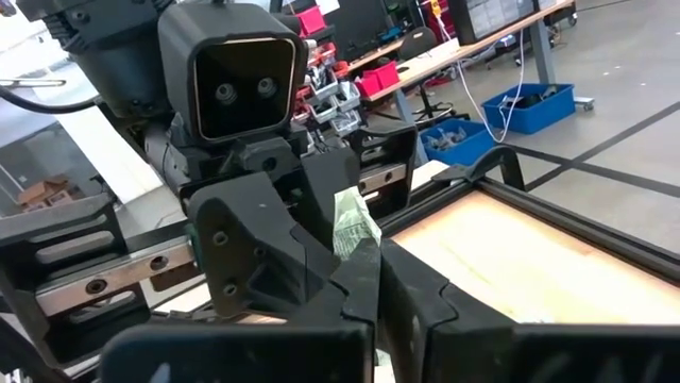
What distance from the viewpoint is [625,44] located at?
3.195 m

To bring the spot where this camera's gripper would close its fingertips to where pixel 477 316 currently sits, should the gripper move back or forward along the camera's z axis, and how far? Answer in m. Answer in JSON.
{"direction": "back", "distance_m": 0.049}

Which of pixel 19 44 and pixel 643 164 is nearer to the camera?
pixel 643 164

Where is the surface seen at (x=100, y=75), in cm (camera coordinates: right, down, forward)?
(-12.0, -5.9, 17.0)

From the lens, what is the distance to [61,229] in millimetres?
115

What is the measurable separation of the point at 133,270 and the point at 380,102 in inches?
84.12

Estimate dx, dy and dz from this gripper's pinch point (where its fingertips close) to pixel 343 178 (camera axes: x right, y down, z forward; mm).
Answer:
(-10, -26, 49)

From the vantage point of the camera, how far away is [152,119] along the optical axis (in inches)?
7.44

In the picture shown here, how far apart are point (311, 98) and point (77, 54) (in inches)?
77.27

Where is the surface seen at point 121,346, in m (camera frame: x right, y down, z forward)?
(-0.023, 0.016, 0.036)

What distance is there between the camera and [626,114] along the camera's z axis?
2.168 meters

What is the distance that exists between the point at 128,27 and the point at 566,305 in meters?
0.413

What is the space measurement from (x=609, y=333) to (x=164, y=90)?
20.3 centimetres

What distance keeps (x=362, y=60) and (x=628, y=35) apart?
8.642 feet

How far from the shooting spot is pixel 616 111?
2.255 meters

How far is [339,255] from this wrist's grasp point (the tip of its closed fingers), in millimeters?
17

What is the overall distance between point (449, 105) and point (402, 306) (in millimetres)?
3531

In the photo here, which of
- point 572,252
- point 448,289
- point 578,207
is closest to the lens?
point 448,289

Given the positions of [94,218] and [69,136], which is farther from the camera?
[69,136]

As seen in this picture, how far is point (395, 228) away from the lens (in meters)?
0.568

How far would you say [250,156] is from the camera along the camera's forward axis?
0.152 meters

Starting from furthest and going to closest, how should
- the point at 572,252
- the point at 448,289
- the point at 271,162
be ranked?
the point at 572,252 → the point at 271,162 → the point at 448,289

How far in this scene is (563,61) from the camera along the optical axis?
3.514 m

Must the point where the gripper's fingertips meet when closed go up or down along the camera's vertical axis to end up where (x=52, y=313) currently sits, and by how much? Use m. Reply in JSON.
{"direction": "down", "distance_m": 0.023}

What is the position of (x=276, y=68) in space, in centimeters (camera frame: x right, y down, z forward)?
(-2.8, -5.5, 15.1)

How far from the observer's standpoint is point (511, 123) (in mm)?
2573

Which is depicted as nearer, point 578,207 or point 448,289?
point 448,289
